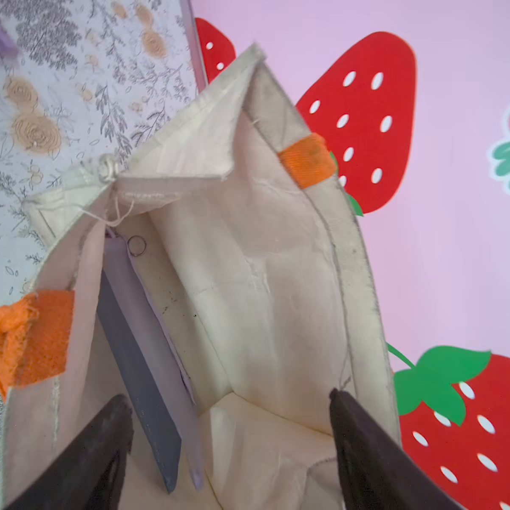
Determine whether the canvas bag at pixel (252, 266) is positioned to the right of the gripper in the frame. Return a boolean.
True
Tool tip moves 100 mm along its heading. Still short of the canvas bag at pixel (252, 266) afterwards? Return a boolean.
True
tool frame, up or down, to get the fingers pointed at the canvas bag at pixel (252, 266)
Down
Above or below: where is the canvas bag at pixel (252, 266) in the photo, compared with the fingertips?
Above
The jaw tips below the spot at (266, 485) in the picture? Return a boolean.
False
